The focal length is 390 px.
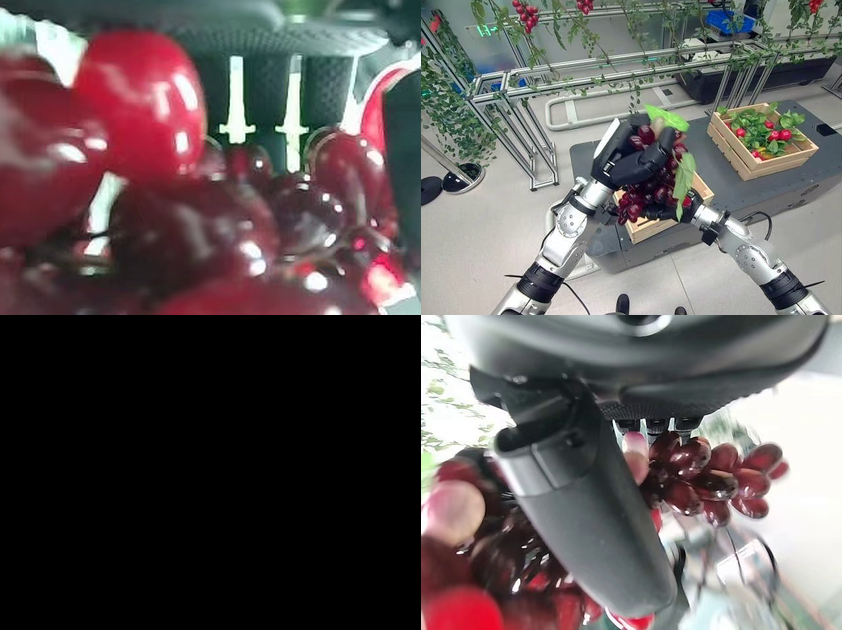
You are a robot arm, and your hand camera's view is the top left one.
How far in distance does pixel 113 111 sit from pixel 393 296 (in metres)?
0.08

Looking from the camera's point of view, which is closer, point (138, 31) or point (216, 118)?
point (138, 31)

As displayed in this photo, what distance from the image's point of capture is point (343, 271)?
0.305ft

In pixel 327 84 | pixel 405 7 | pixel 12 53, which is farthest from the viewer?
pixel 327 84

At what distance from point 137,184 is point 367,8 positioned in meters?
0.05

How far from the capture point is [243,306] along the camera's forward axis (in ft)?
0.21

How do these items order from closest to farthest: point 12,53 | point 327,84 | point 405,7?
point 405,7, point 12,53, point 327,84

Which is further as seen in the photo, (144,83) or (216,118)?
(216,118)

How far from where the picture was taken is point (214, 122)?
0.13 meters

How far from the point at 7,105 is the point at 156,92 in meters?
0.03

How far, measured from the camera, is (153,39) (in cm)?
8.1

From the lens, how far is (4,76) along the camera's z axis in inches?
3.09

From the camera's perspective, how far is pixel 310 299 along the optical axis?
0.07 m

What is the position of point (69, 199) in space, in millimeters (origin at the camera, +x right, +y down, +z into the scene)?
(-27, 8, 76)

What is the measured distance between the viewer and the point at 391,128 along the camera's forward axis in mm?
75

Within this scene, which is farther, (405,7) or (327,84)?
(327,84)

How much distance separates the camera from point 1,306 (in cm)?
6.1

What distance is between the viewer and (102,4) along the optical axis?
0.212 ft

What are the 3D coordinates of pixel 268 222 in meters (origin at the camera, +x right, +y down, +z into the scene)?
(0.012, 0.014, 0.082)

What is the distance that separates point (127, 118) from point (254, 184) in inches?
1.78

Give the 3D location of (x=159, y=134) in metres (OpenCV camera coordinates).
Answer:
(-0.010, -0.005, 0.079)

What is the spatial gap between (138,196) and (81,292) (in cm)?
2.1

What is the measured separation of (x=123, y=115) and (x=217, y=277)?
3.6 centimetres
